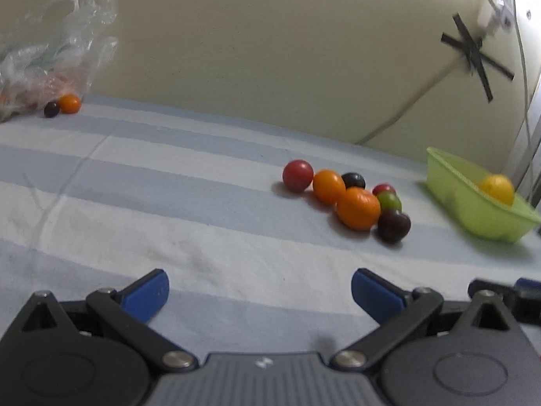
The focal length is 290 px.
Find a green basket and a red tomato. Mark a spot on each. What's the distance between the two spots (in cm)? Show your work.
Green basket: pixel (453, 179), depth: about 31.3 cm
Red tomato: pixel (296, 172), depth: about 26.5 cm
Gap in the image plane: about 21.0 cm
Depth gap = 31.3 - 26.5 = 4.8 cm
Total distance = sqrt(gap in the image plane^2 + depth gap^2) = sqrt(21.0^2 + 4.8^2) = 21.5 cm
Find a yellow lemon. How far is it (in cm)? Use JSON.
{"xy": [495, 184], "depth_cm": 32.8}
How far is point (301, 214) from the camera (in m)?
0.248
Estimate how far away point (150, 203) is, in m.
0.212
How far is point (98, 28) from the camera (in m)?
0.341
